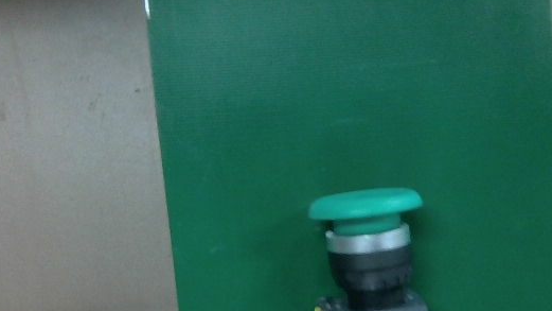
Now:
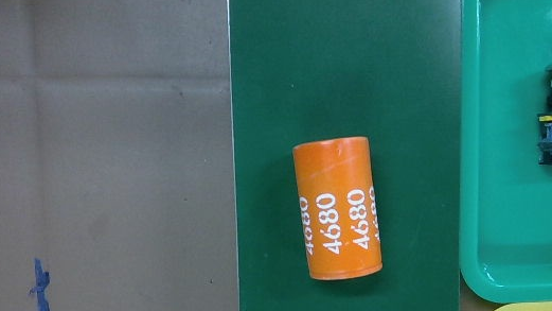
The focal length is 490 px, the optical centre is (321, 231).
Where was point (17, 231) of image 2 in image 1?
out of view
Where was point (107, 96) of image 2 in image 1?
out of view
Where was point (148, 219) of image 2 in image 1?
out of view
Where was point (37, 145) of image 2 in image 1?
out of view
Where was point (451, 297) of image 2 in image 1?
out of view
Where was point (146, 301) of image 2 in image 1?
out of view
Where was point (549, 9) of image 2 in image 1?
out of view
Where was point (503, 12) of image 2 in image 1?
out of view
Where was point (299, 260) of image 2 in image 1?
out of view
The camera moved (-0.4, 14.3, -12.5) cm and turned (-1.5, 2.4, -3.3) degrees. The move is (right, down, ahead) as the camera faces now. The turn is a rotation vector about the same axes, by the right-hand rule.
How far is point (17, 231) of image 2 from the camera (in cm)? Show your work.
Match in image 1: out of view, so can't triangulate
Depth by eye ~ 37.8 cm
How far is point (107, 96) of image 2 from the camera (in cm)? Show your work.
Match in image 1: out of view, so can't triangulate
Depth by eye ~ 37.2 cm
